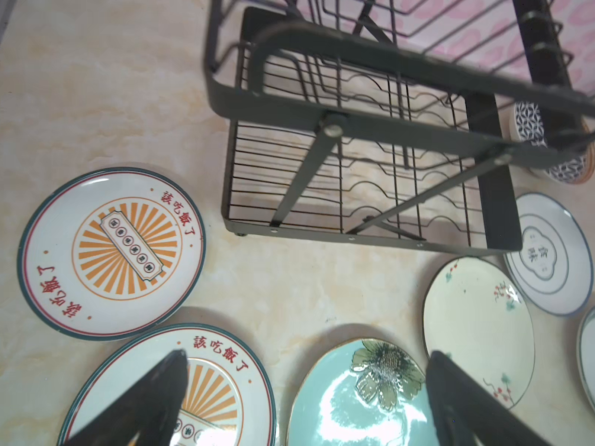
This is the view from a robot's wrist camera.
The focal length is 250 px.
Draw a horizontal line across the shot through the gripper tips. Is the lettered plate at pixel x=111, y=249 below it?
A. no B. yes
A. no
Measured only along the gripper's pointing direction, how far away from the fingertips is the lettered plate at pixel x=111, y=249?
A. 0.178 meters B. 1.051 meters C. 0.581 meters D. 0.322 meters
A. 0.178 meters
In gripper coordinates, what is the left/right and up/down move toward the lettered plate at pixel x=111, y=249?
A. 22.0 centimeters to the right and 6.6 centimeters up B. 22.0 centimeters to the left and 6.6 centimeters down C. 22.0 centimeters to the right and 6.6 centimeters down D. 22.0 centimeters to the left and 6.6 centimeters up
B. 22.0 centimeters to the left and 6.6 centimeters down
